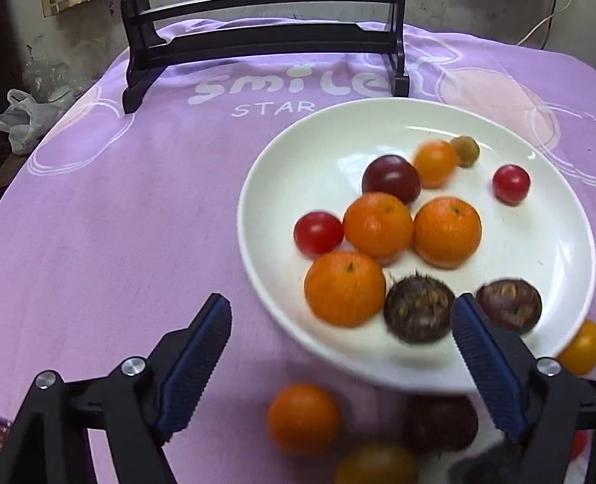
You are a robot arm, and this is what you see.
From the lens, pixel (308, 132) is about 10.5 in away.
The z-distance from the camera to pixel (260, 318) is 8.0 in.
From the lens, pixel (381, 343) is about 7.0 in away.
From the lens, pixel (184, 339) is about 3.7 in away.
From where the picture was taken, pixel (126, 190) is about 10.9 in away.
